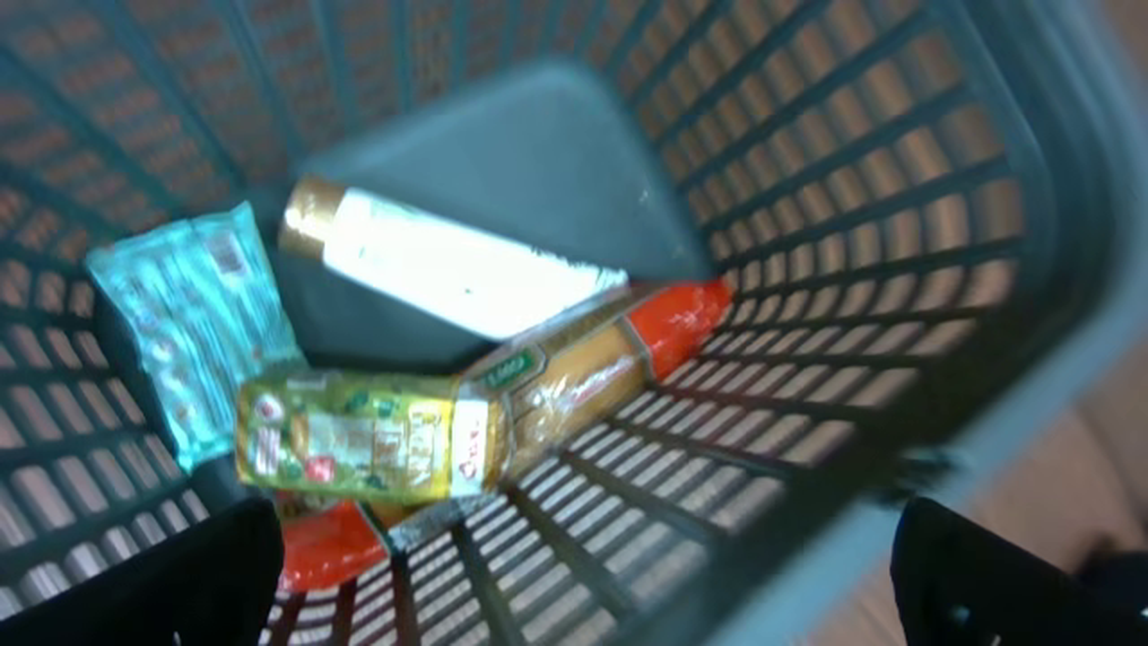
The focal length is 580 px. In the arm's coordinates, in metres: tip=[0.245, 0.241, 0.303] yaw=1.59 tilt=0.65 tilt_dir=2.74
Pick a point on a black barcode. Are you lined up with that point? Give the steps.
Black barcode: at (225, 252)
Going straight down, the gripper lands at: (450, 440)
Offset right in the image ~ -0.121 m
Offset up in the image ~ 0.099 m
Image right, in the arm's axes = (cos(yaw), sin(yaw)) = (cos(1.59), sin(1.59)) = (-0.019, 1.000)
Image up, in the arm's axes = (-sin(yaw), cos(yaw)) = (-1.000, -0.019)
Move = offset right * image right + offset up * image up = -0.121 * (-0.019, 1.000) + 0.099 * (-1.000, -0.019) = (-0.097, -0.123) m
New position = tip + move = (0.245, 0.241) + (-0.097, -0.123) = (0.148, 0.118) m
Distance to move = sqrt((-0.097)**2 + (-0.123)**2) = 0.157 m
Lined up (within 0.02 m)? 0.157 >= 0.02, so no
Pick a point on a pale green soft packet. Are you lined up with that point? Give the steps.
Pale green soft packet: at (185, 279)
Going straight down, the gripper lands at: (450, 440)
Offset right in the image ~ -0.138 m
Offset up in the image ~ 0.083 m
Image right, in the arm's axes = (cos(yaw), sin(yaw)) = (cos(1.59), sin(1.59)) = (-0.019, 1.000)
Image up, in the arm's axes = (-sin(yaw), cos(yaw)) = (-1.000, -0.019)
Move = offset right * image right + offset up * image up = -0.138 * (-0.019, 1.000) + 0.083 * (-1.000, -0.019) = (-0.080, -0.140) m
New position = tip + move = (0.245, 0.241) + (-0.080, -0.140) = (0.165, 0.101) m
Distance to move = sqrt((-0.080)**2 + (-0.140)**2) = 0.161 m
Lined up (within 0.02 m)? 0.161 >= 0.02, so no
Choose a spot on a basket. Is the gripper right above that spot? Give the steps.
Basket: at (887, 144)
Going straight down, the gripper lands at: (450, 440)
Offset right in the image ~ 0.182 m
Offset up in the image ~ 0.140 m
Image right, in the arm's axes = (cos(yaw), sin(yaw)) = (cos(1.59), sin(1.59)) = (-0.019, 1.000)
Image up, in the arm's axes = (-sin(yaw), cos(yaw)) = (-1.000, -0.019)
Move = offset right * image right + offset up * image up = 0.182 * (-0.019, 1.000) + 0.140 * (-1.000, -0.019) = (-0.143, 0.179) m
New position = tip + move = (0.245, 0.241) + (-0.143, 0.179) = (0.102, 0.420) m
Distance to move = sqrt((-0.143)**2 + 0.179**2) = 0.229 m
Lined up (within 0.02 m)? 0.229 >= 0.02, so no
